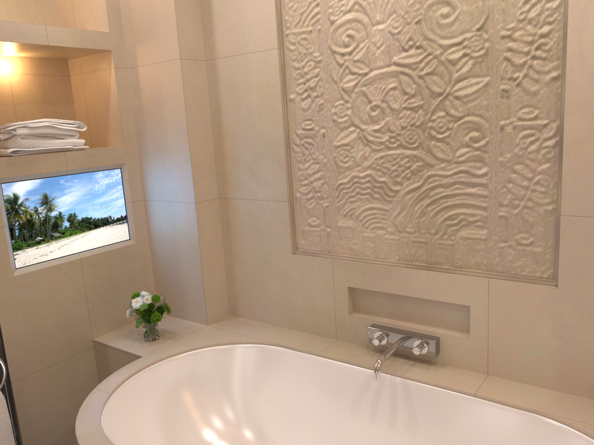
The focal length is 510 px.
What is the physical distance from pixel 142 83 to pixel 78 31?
0.34 metres

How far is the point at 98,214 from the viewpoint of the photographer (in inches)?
95.0

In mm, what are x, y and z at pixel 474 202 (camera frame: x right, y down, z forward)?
(619, -70, 1791)

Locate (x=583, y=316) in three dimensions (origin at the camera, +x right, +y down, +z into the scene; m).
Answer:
(0.91, 0.30, 1.63)

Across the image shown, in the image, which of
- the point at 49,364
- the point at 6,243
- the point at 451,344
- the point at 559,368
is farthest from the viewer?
the point at 49,364

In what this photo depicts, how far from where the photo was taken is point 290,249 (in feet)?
7.50

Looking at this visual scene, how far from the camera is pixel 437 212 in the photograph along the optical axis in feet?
6.16

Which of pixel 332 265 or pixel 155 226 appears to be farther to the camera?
pixel 155 226

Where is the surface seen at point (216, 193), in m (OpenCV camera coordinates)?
(-0.39, -0.14, 2.48)

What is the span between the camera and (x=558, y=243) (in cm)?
164

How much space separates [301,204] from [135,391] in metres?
1.02

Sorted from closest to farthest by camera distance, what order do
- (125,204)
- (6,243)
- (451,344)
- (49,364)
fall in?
1. (451,344)
2. (6,243)
3. (49,364)
4. (125,204)

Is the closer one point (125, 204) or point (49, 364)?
point (49, 364)

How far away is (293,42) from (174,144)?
72 centimetres

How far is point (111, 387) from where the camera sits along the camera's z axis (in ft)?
6.37

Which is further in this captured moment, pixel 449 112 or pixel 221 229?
pixel 221 229

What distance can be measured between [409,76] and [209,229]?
1165 mm

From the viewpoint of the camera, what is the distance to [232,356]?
227 centimetres

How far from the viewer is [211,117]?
94.9 inches

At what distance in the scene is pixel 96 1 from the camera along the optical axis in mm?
2391

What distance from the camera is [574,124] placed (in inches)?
60.6

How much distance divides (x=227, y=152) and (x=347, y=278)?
2.68 ft

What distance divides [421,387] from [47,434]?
5.35ft
